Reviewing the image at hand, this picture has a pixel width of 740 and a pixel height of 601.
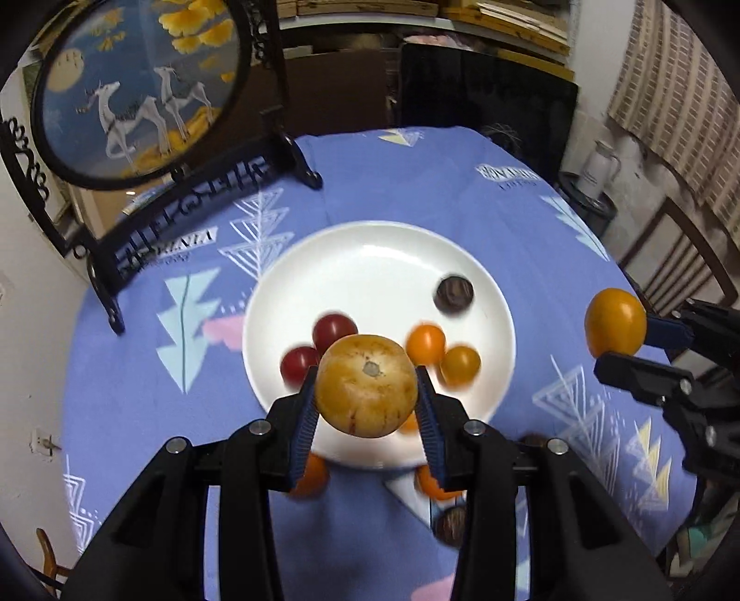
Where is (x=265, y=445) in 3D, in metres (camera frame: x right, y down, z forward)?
(-0.028, 0.040, 0.070)

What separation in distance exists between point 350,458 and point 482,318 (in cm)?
18.8

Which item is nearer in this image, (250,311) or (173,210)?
(250,311)

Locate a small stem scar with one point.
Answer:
[371, 368]

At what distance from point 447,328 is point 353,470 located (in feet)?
0.54

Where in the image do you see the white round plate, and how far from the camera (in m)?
[384,245], 0.325 m

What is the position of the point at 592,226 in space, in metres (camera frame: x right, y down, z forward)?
(1.093, -0.374, 1.010)

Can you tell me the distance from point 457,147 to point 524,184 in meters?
0.16

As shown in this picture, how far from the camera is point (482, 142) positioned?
0.53 m

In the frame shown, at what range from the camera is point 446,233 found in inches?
14.24

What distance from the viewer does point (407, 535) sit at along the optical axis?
17.6 cm

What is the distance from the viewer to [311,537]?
174 millimetres

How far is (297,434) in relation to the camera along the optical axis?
7.7cm

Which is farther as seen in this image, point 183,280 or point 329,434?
point 183,280

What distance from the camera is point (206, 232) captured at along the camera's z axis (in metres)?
0.37

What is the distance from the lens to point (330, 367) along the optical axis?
101 millimetres

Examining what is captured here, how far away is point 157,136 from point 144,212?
10.7cm

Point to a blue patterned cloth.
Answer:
(139, 370)

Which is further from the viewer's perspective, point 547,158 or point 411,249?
point 547,158

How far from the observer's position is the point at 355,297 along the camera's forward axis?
0.975 ft
